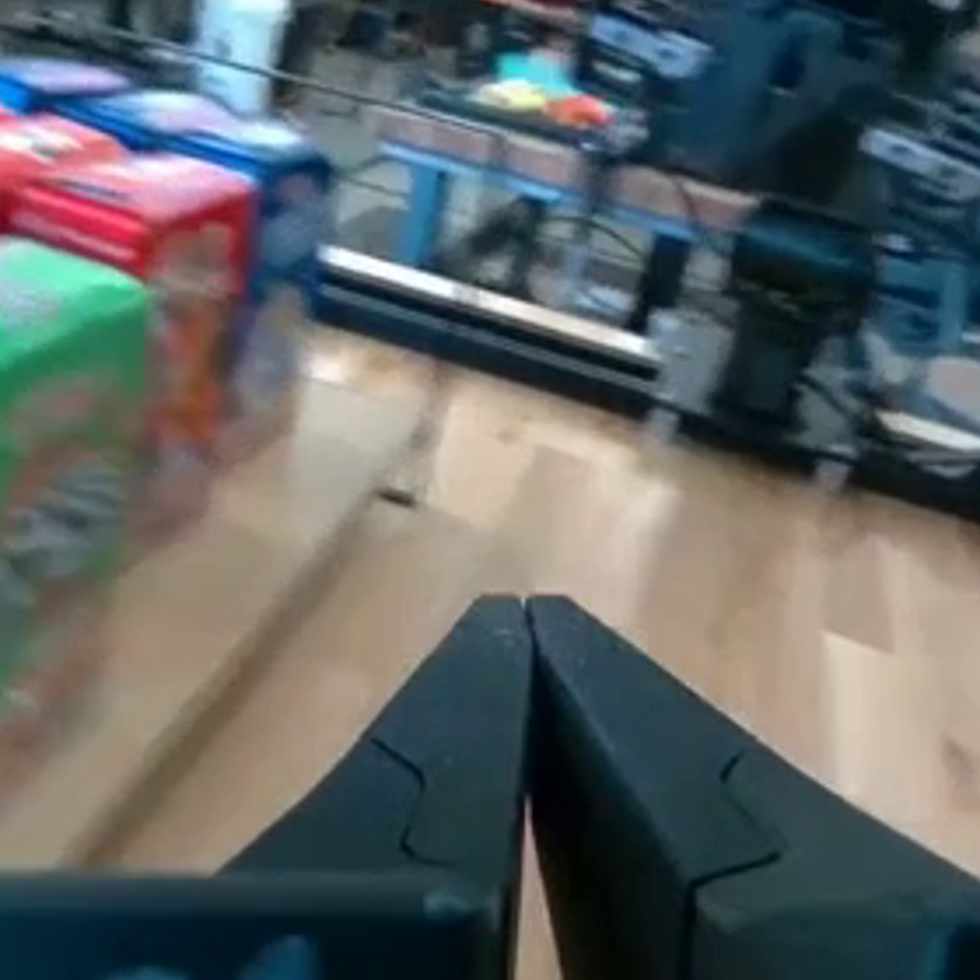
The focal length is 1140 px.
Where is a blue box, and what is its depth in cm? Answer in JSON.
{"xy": [264, 148], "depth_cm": 41.2}
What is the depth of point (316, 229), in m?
0.436
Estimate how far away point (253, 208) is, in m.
0.372
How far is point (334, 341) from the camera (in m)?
0.744
